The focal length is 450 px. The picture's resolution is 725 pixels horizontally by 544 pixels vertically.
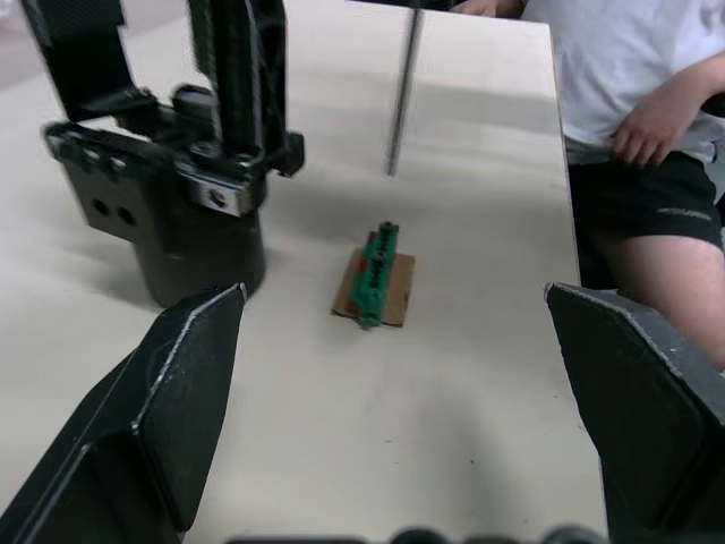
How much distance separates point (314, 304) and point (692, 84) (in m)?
0.775

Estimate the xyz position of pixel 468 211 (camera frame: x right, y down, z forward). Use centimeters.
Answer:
(5.3, -2.9, 22.0)

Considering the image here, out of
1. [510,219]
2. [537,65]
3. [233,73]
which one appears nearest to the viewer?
[233,73]

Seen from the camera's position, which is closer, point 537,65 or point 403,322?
point 403,322

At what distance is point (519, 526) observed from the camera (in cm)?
11.3

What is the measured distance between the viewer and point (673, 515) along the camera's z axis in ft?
0.208

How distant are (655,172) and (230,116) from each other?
79.3 cm

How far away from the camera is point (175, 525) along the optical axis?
0.219 ft

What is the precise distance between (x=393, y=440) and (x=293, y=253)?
0.303ft

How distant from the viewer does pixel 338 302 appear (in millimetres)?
170

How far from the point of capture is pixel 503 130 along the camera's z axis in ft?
0.968

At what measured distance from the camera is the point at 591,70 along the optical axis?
0.720m

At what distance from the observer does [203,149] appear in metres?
0.128

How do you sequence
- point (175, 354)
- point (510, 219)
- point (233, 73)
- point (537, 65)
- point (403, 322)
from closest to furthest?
1. point (175, 354)
2. point (233, 73)
3. point (403, 322)
4. point (510, 219)
5. point (537, 65)

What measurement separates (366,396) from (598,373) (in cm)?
7.6

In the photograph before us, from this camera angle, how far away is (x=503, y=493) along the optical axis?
0.119 metres

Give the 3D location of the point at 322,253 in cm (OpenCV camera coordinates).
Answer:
(-1.6, -0.7, 19.3)

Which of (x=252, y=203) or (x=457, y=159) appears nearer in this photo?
(x=252, y=203)

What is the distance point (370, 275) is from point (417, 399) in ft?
0.158

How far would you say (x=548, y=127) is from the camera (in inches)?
11.85

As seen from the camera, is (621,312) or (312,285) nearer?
(621,312)

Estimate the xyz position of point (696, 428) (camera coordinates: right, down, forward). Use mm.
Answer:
(44, 21, 58)

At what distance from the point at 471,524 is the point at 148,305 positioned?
0.130m
